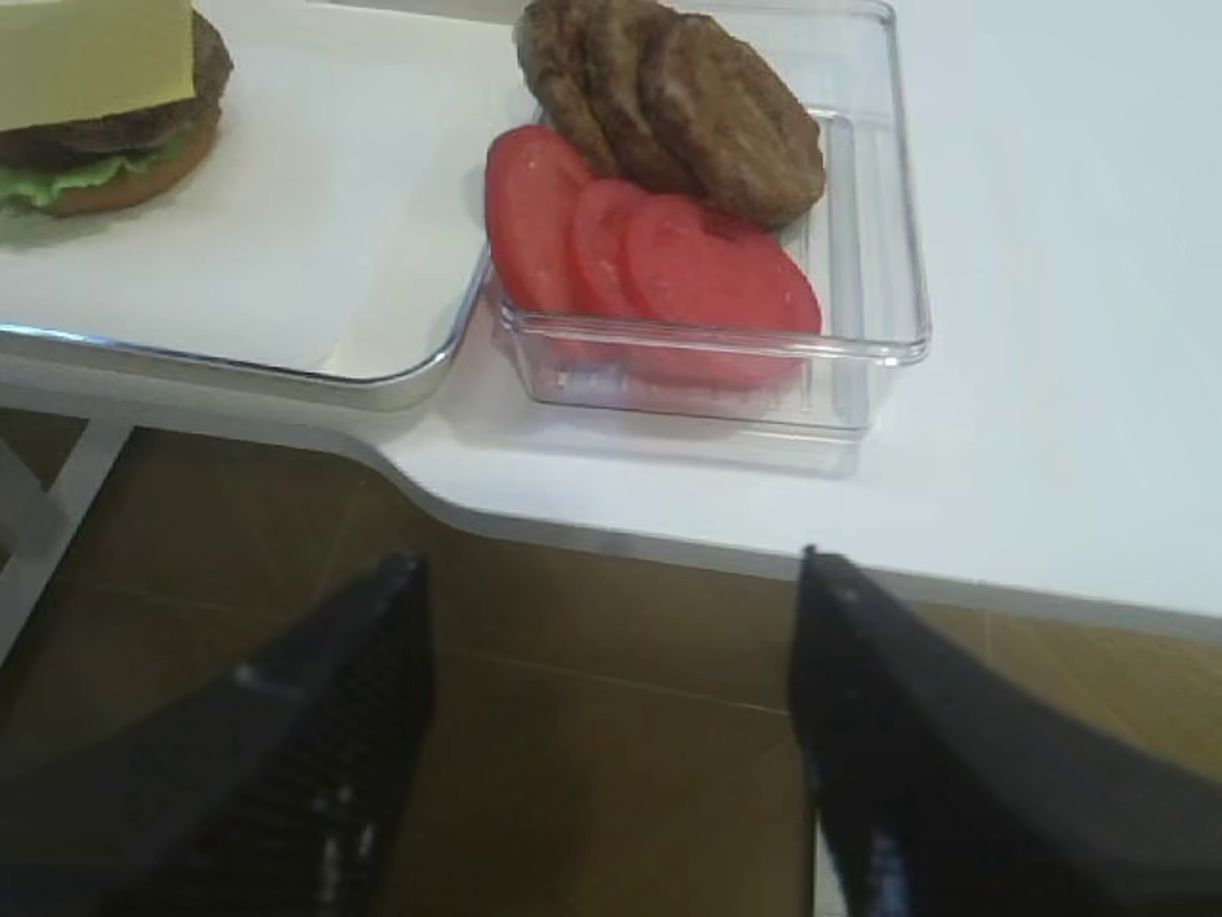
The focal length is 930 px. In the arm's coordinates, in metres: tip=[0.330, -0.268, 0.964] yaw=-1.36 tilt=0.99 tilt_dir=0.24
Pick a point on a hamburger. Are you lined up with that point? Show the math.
Hamburger: pixel (117, 151)
Spot straight below the gripper: (638, 889)
Error right in the picture ≈ -0.194 m
Error up in the picture ≈ 0.249 m
Picture right, in the arm's axes = (cos(yaw), sin(yaw)) = (cos(-1.36), sin(-1.36)) = (0.209, -0.978)
Picture up, in the arm's axes = (-sin(yaw), cos(yaw)) = (0.978, 0.209)
Move = error right · picture right + error up · picture up = -0.194 · (0.209, -0.978) + 0.249 · (0.978, 0.209) = (0.203, 0.242) m
Target = tip + move = (0.330, -0.268) + (0.203, 0.242) = (0.533, -0.026) m
Length of the move = √(0.203² + 0.242²) = 0.316 m
Lined up (within 0.02 m)? 0.316 ≥ 0.02, so no
